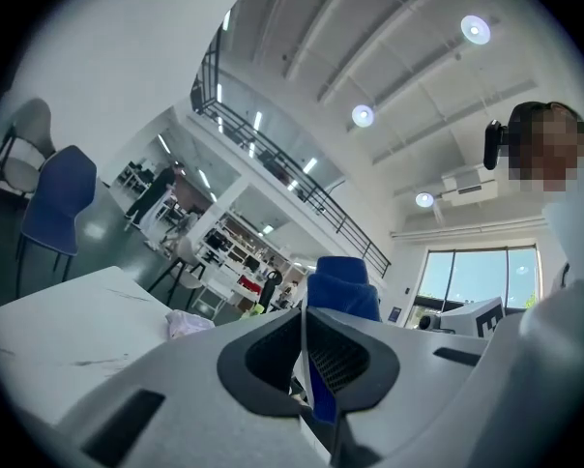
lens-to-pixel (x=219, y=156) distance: 2.91 metres
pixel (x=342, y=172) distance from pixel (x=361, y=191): 0.91 metres
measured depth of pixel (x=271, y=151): 3.92 metres
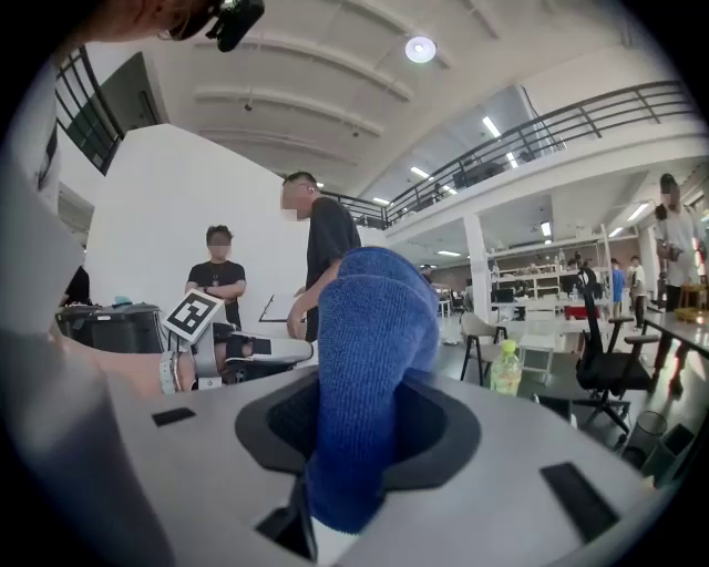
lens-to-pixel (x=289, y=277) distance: 1.83 metres
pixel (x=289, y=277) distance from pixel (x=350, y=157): 5.83 metres
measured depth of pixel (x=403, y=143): 3.78 metres
